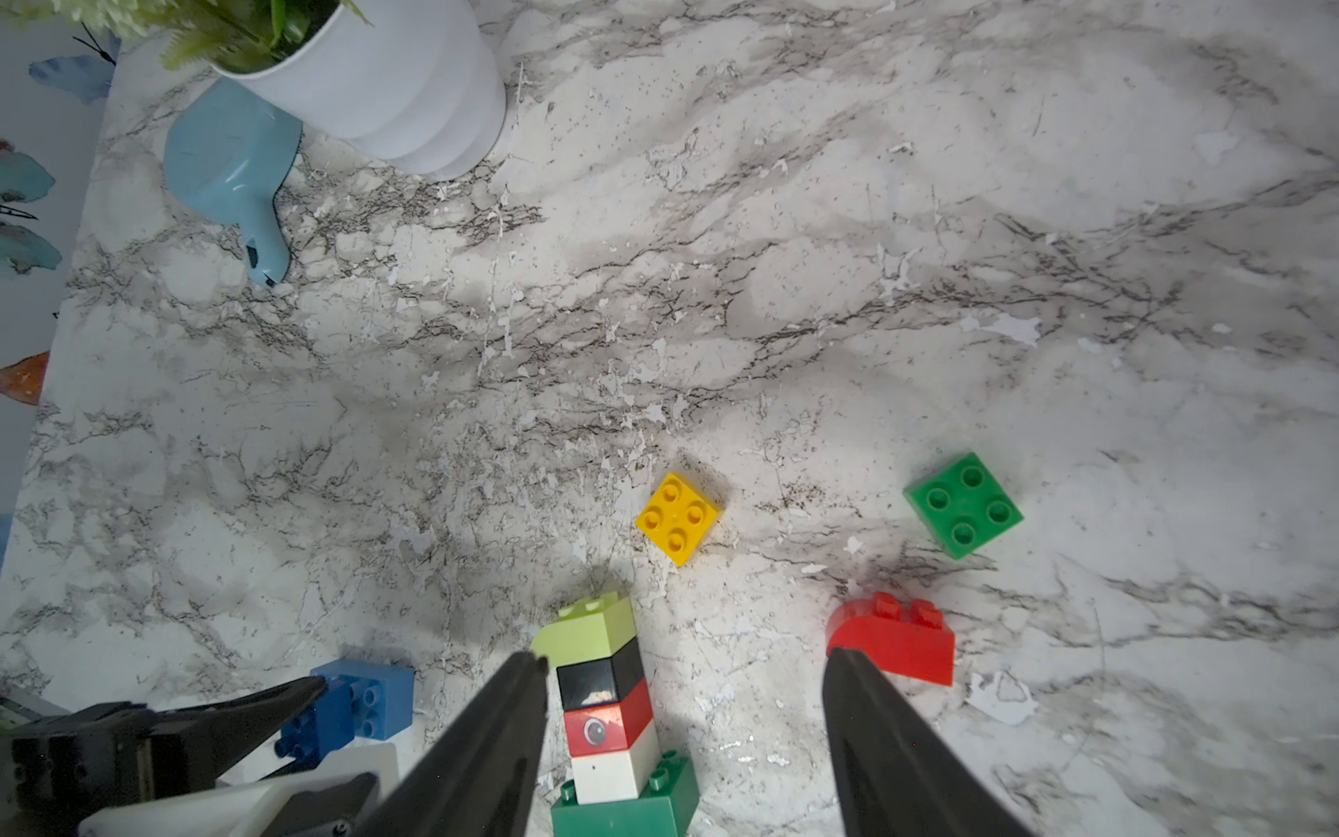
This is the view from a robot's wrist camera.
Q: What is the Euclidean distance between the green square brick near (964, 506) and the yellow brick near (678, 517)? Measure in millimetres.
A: 127mm.
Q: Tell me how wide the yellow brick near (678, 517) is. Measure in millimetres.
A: 32mm.
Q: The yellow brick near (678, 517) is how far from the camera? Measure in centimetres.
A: 23.6cm.
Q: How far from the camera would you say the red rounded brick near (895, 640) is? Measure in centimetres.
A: 19.2cm.
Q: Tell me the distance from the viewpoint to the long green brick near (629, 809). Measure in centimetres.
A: 21.2cm.
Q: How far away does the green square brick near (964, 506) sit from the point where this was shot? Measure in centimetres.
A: 20.0cm.
